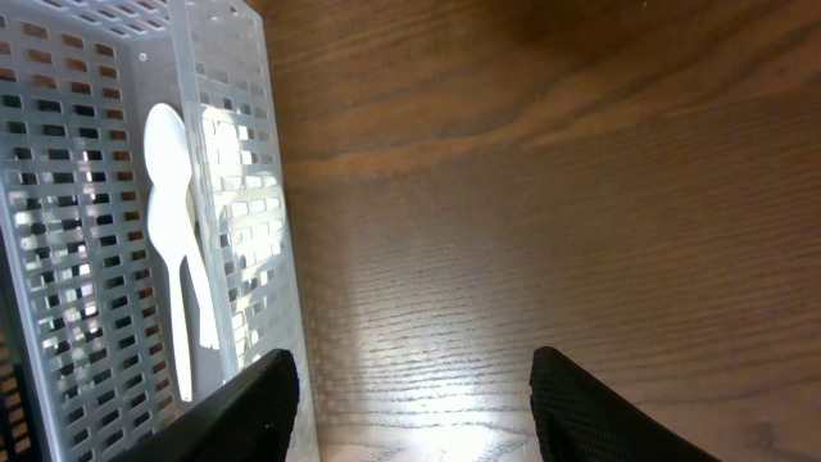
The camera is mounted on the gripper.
Input: What depth does the camera see the perforated container located at (x=104, y=58) at?
[1] 52.8 cm
[2] 27.7 cm
Output: 2
Input: Distance and direction, both horizontal and vertical, from the gripper's aim to the perforated container located at (x=104, y=58)?
[1] 20.5 cm to the right / 6.1 cm down
[2] 20.5 cm to the right / 6.1 cm up
[3] 20.5 cm to the left / 6.1 cm down
[4] 20.5 cm to the left / 6.1 cm up
Output: 4
